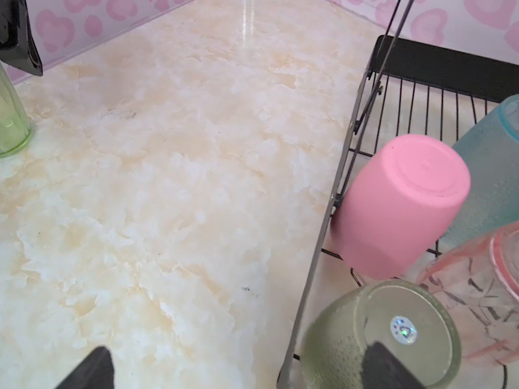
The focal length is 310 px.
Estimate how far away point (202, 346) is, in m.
0.271
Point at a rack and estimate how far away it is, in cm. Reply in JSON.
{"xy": [429, 90], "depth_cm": 43.1}
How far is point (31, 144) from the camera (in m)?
0.395
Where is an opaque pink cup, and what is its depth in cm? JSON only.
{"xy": [407, 193], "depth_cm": 20.5}
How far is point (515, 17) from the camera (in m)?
0.440
